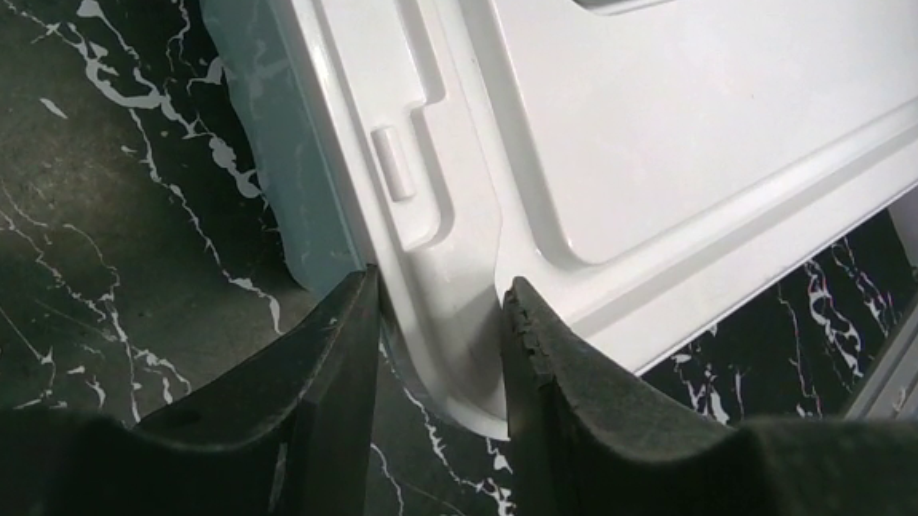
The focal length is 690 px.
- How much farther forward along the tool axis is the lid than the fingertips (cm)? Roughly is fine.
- 6 cm
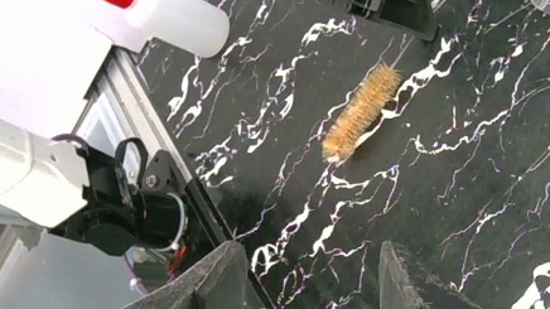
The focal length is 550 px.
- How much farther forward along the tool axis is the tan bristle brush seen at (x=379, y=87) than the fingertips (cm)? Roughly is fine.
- 27 cm
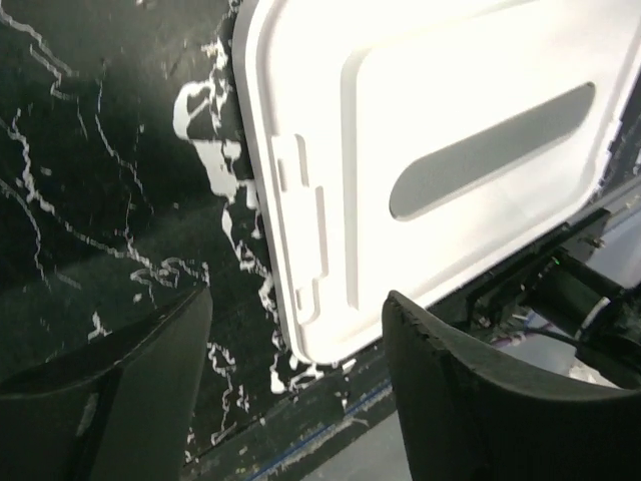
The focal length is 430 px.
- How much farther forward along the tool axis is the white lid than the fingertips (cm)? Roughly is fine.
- 9 cm
